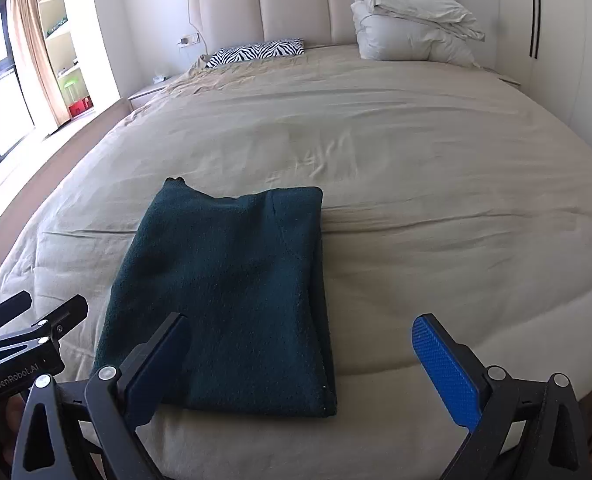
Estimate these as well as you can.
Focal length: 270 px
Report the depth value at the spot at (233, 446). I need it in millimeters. 167 millimeters.
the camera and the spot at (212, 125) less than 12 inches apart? No.
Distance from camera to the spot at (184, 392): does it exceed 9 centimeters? Yes.
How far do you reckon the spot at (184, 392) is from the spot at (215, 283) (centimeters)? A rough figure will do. 10 centimeters.
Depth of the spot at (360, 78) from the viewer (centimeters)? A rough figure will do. 80 centimeters.
